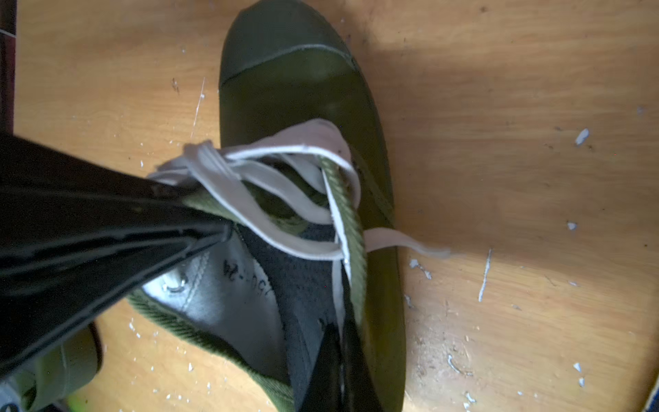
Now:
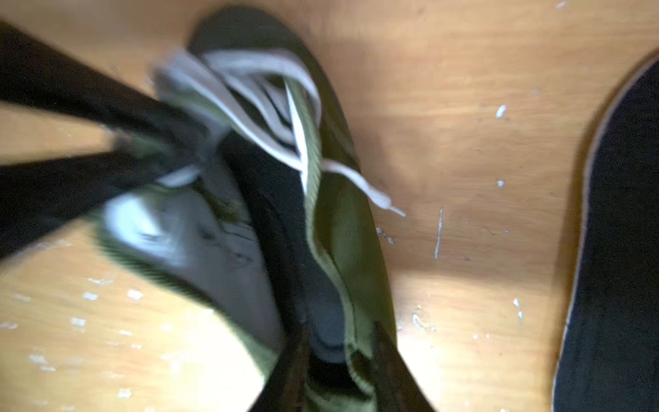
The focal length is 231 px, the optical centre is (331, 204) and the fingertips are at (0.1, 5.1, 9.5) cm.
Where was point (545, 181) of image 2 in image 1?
[638, 229]
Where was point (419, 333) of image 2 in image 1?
[453, 376]
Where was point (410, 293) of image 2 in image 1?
[446, 333]
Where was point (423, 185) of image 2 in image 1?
[471, 220]
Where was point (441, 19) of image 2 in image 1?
[509, 17]
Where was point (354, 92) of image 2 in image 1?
[396, 109]
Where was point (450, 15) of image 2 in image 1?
[522, 12]
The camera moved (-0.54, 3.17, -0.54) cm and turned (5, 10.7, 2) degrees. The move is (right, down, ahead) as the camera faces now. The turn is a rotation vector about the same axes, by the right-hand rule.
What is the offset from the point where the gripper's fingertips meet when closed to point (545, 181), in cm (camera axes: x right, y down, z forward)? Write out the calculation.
Match in image 1: (638, 229)
Lens distortion: small
With the camera's turn undone = (638, 229) rotated by (-5, -10.7, -2) degrees = (544, 235)
Disparity in y = 235 − 181 = 54 px
Pixels from centre = 235 − 204 = 31 px
Depth = (focal length × move down − pixels from centre × move ahead) / disparity = (231 × 3.17 − 31 × (-0.54)) / 54 = (732.27 − (-16.74)) / 54 = 749.01 / 54 = 13.9 cm
Right of the camera = (x − centre x) × depth / focal length = (545 − 331) × 13.9 / 231 = 12.9 cm
Down from the camera = (y − centre y) × depth / focal length = (181 − 204) × 13.9 / 231 = -1.4 cm
Offset = (right, down, depth) − fingertips = (12.9, -1.4, 13.9) − (0.1, 5.1, 9.5) = (12.8, -6.5, 4.4) cm
Between the fingers? no
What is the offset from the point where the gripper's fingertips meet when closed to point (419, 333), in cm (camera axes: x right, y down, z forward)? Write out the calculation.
Match in image 1: (453, 376)
Lens distortion: small
With the camera's turn undone = (453, 376) rotated by (-5, -10.7, -2) degrees = (414, 390)
Disparity in y = 390 − 333 = 57 px
Pixels from centre = 390 − 204 = 186 px
Depth = (focal length × move down − pixels from centre × move ahead) / disparity = (231 × 3.17 − 186 × (-0.54)) / 57 = (732.27 − (-100.44)) / 57 = 832.71 / 57 = 14.6 cm
Right of the camera ≈ 5.6 cm
Down from the camera ≈ 7.6 cm
Offset = (right, down, depth) − fingertips = (5.6, 7.6, 14.6) − (0.1, 5.1, 9.5) = (5.5, 2.5, 5.1) cm
Between the fingers? no
